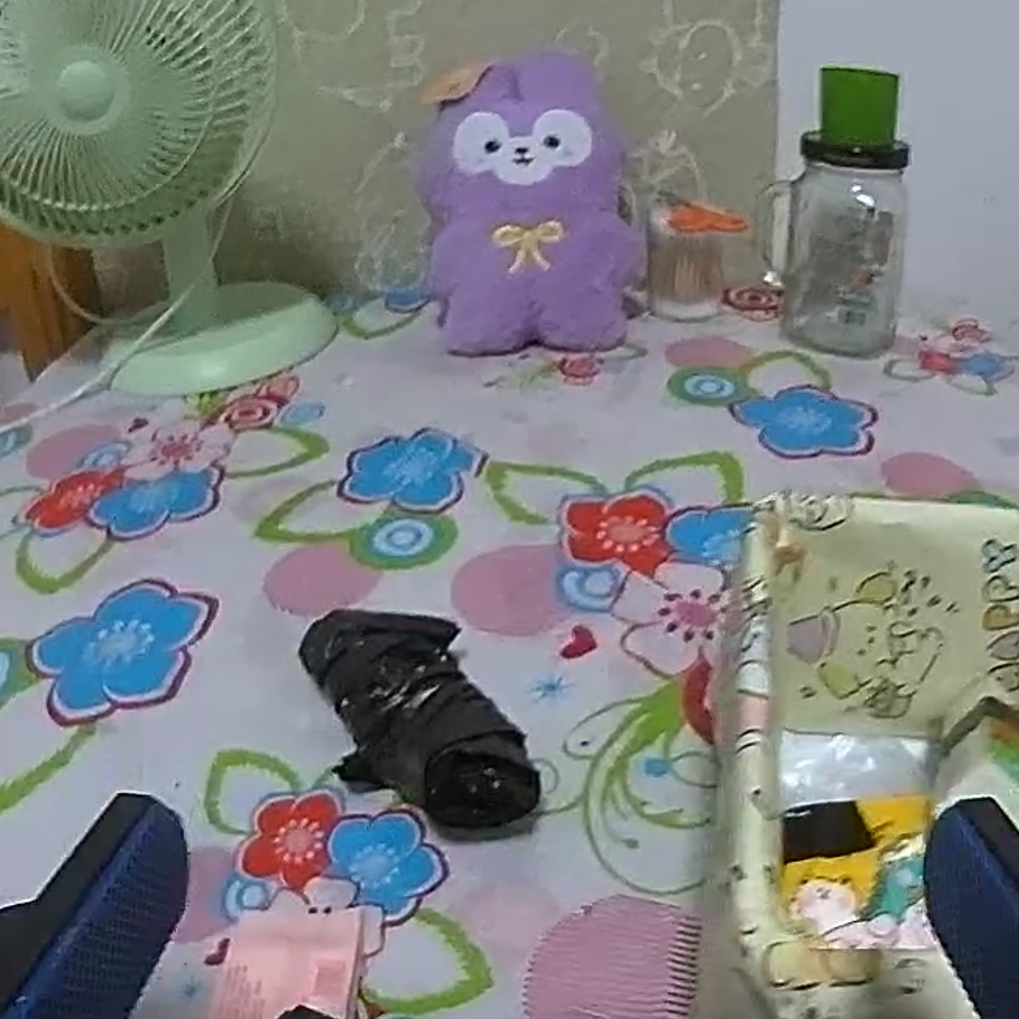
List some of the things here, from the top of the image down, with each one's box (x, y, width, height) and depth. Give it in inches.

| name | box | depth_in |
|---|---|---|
| purple plush toy | [416, 51, 226, 303] | 23.1 |
| glass jar | [762, 136, 146, 221] | 22.3 |
| black plastic bag roll | [299, 609, 242, 226] | 11.5 |
| yellow snack package | [781, 793, 152, 156] | 9.0 |

